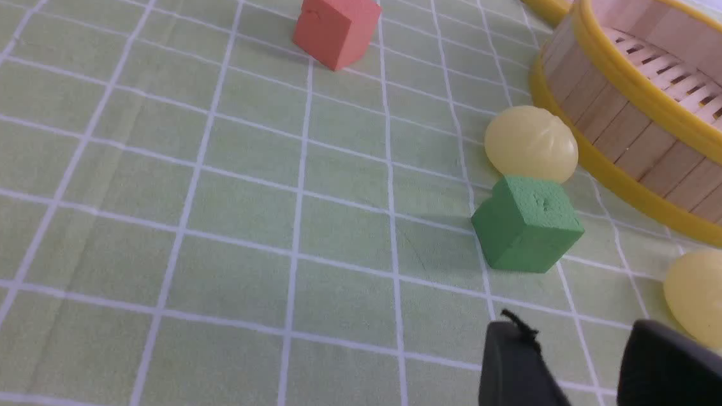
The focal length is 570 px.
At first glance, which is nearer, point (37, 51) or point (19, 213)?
point (19, 213)

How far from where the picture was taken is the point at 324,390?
0.697 ft

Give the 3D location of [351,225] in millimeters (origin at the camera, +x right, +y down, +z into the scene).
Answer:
(-5, 11, 281)

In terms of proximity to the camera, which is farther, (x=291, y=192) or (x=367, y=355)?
(x=291, y=192)

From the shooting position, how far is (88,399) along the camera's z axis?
181mm

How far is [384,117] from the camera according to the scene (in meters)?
0.36

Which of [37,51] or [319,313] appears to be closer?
[319,313]

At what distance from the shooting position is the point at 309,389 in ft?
0.69

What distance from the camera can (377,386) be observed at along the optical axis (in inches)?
8.75

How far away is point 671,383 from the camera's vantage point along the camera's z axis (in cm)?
9.7

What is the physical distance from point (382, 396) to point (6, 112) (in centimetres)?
20.2

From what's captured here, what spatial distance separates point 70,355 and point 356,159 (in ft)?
0.58

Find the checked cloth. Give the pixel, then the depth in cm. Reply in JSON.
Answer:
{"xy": [132, 238], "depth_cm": 23.0}

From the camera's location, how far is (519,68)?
0.48 metres

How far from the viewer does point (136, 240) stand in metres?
0.23

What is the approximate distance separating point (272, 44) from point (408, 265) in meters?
0.18

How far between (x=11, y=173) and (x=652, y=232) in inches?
14.22

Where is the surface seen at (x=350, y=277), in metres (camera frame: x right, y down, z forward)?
(-0.005, 0.034, 0.257)
